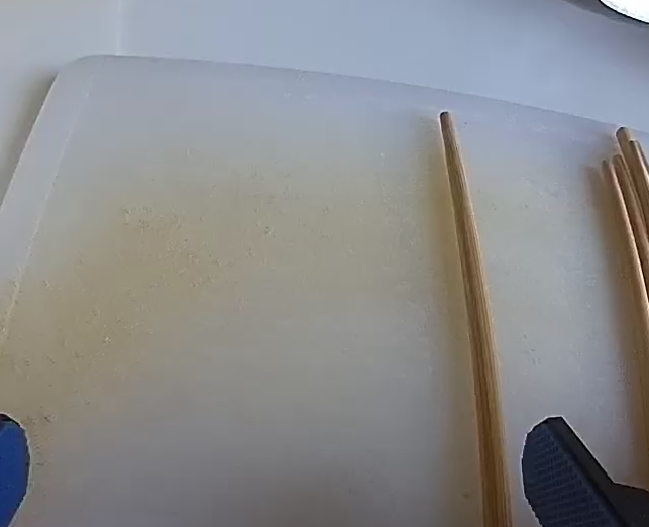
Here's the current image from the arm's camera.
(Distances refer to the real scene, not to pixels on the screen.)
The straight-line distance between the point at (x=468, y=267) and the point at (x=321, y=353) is 2.1 inches.
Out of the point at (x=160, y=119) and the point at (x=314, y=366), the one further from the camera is the point at (x=160, y=119).
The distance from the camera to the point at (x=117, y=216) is 6.6 inches.
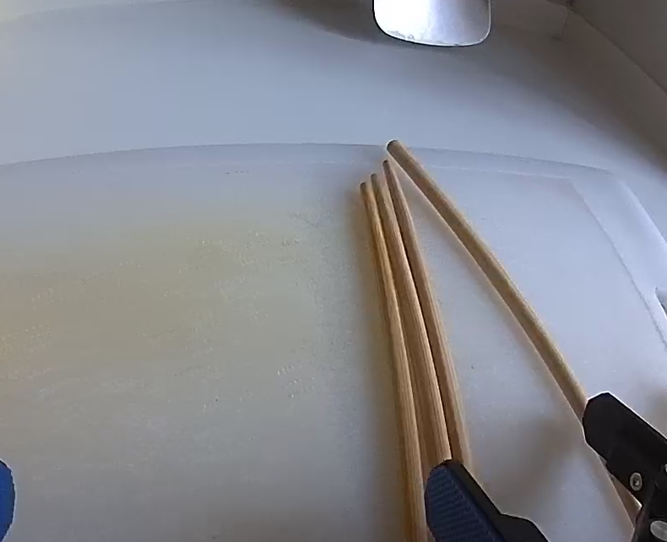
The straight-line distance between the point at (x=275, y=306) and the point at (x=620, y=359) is 5.7 inches.
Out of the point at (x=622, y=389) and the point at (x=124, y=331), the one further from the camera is the point at (x=622, y=389).
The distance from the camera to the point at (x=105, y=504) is 4.5 inches.
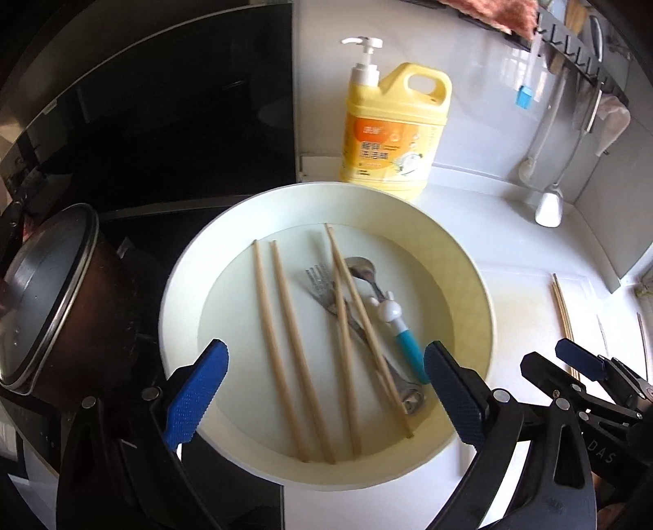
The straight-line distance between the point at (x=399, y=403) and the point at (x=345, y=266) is 5.7 inches.
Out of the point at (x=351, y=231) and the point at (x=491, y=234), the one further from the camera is the point at (x=491, y=234).
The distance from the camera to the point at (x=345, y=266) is 10.1 inches.
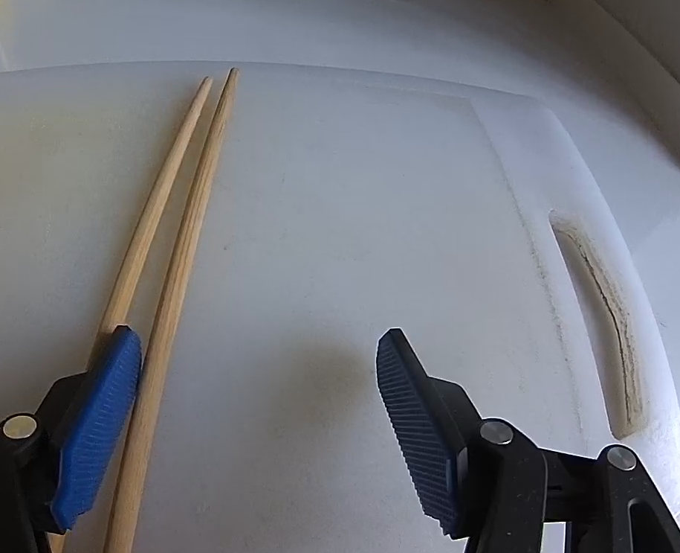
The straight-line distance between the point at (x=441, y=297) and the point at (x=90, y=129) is 6.0 inches.
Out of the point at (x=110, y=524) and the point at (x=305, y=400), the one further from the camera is the point at (x=305, y=400).
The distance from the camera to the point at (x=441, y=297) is 5.9 inches.
